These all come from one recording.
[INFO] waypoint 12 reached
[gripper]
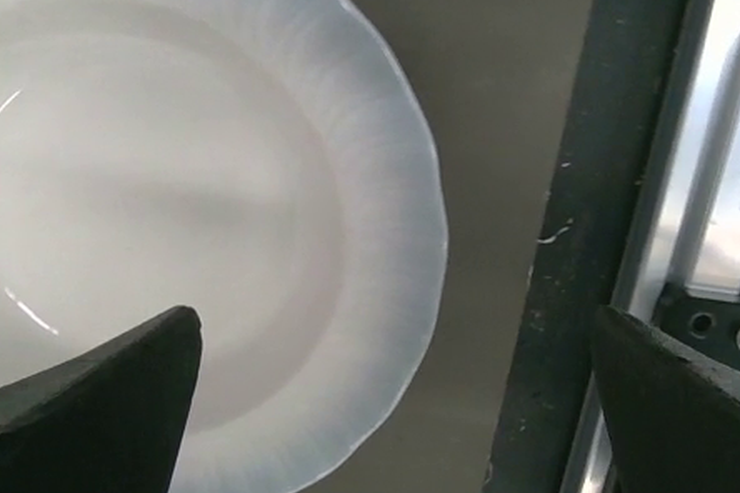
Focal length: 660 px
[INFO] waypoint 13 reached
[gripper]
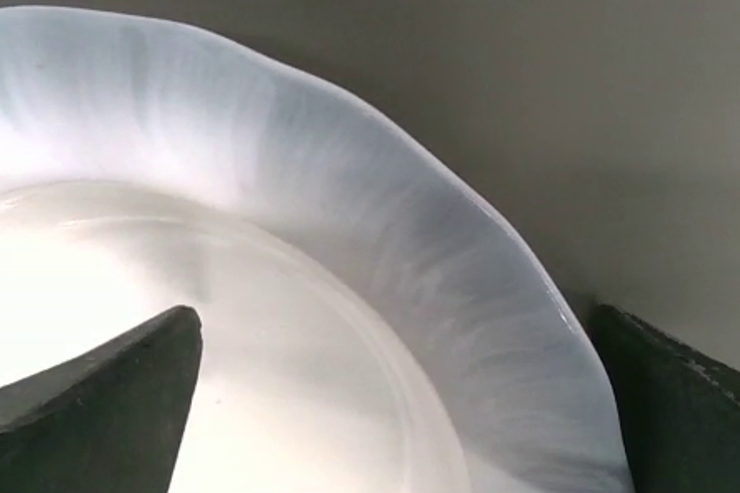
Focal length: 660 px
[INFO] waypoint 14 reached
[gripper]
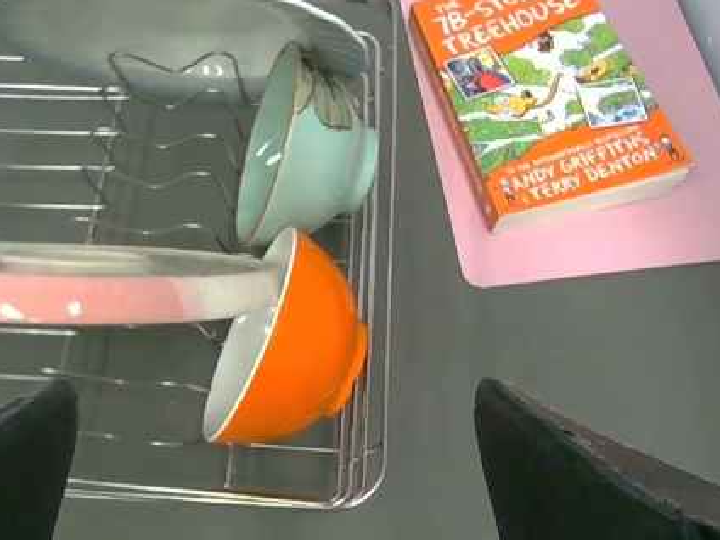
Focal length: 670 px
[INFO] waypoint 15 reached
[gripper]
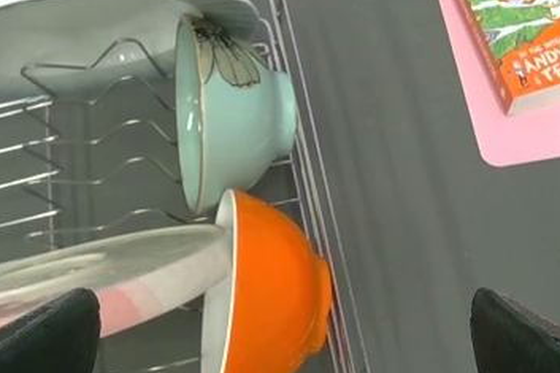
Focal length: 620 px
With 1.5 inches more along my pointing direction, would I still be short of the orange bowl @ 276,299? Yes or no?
Yes

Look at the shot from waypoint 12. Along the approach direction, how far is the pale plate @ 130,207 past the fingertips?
2.8 inches

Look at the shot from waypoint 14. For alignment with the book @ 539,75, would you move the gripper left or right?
Right

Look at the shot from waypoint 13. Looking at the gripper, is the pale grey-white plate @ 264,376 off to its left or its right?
Left

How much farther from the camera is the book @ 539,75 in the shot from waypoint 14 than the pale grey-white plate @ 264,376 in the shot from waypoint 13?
12.6 inches

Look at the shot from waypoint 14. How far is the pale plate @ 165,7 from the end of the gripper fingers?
12.3 inches

